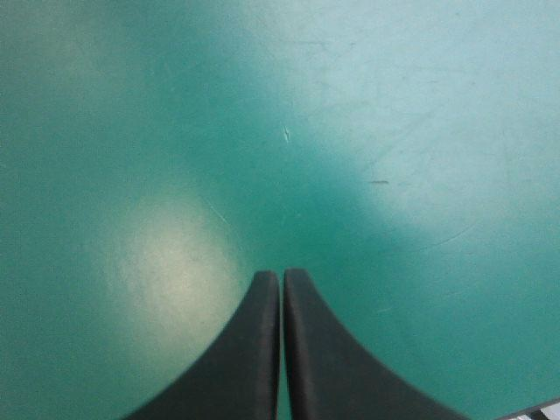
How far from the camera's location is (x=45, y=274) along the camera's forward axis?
0.251 metres

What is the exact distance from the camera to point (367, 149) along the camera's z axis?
0.728 ft

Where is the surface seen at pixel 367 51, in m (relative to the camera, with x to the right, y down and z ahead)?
(0.046, -0.069, 0.220)

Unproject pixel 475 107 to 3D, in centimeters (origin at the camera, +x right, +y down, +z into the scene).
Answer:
(9.7, -4.0, 21.3)

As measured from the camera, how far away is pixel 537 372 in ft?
0.704

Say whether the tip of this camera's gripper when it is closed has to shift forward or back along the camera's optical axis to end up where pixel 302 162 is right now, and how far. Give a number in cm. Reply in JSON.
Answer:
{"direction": "forward", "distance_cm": 10.7}

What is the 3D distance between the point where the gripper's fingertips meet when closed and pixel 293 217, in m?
0.110

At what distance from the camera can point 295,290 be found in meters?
0.102

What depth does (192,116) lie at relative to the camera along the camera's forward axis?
0.771 feet

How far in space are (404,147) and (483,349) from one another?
4.26 inches

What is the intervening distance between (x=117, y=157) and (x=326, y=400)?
0.687 feet

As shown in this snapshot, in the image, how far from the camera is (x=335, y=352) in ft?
0.252

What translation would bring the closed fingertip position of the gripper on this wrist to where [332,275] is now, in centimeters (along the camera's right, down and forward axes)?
(2.8, 1.4, 10.7)

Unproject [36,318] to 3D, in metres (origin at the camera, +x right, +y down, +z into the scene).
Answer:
(-0.139, 0.076, 0.253)

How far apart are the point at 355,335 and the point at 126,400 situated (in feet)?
0.443

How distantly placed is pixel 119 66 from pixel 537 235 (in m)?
0.233

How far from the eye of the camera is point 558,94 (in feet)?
0.680

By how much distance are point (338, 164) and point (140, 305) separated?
0.135 metres

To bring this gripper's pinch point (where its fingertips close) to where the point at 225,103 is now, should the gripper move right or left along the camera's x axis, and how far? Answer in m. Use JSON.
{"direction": "left", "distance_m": 0.029}

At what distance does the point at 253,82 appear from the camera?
22.9 cm

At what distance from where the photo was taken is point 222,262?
236 mm

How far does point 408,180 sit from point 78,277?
7.47 inches
